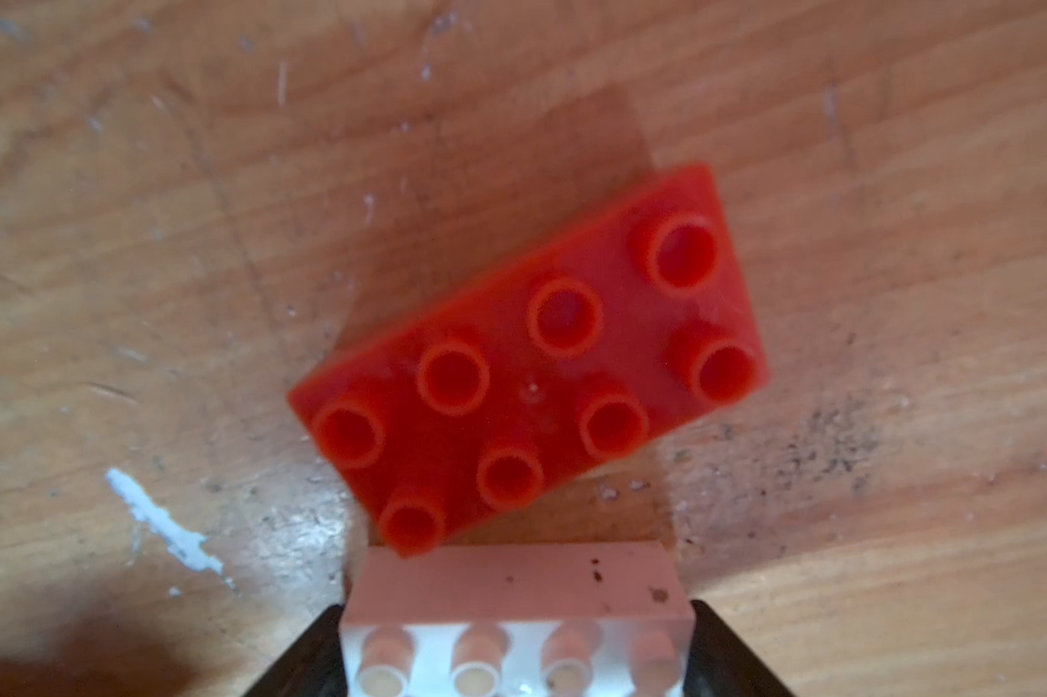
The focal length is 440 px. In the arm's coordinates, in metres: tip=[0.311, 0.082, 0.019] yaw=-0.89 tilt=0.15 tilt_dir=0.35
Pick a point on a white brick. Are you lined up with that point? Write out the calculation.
White brick: pixel (515, 686)
Going straight down, the gripper lands at: (522, 628)
Error right in the image ≈ -0.002 m
Error up in the image ≈ -0.001 m
Image right, in the arm's axes = (cos(yaw), sin(yaw)) = (cos(-0.89), sin(-0.89)) = (0.629, -0.777)
Image up, in the arm's axes = (-sin(yaw), cos(yaw)) = (0.777, 0.629)
Move = error right × image right + error up × image up = -0.002 × (0.629, -0.777) + (-0.001) × (0.777, 0.629) = (-0.002, 0.001) m
Target = tip + move = (0.311, 0.082) + (-0.002, 0.001) = (0.309, 0.083) m
Distance to move = √((-0.002)² + 0.001²) = 0.002 m
Lined up (within 0.02 m)? 0.002 < 0.02, so yes
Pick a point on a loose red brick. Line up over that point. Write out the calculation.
Loose red brick: pixel (530, 362)
Going straight down, the gripper lands at: (522, 628)
Error right in the image ≈ -0.001 m
Error up in the image ≈ 0.061 m
Image right, in the arm's axes = (cos(yaw), sin(yaw)) = (cos(-0.89), sin(-0.89)) = (0.629, -0.777)
Image up, in the arm's axes = (-sin(yaw), cos(yaw)) = (0.777, 0.629)
Move = error right × image right + error up × image up = -0.001 × (0.629, -0.777) + 0.061 × (0.777, 0.629) = (0.047, 0.039) m
Target = tip + move = (0.311, 0.082) + (0.047, 0.039) = (0.358, 0.121) m
Distance to move = √(0.047² + 0.039²) = 0.061 m
Lined up to begin with (within 0.02 m)? 0.061 ≥ 0.02, so no
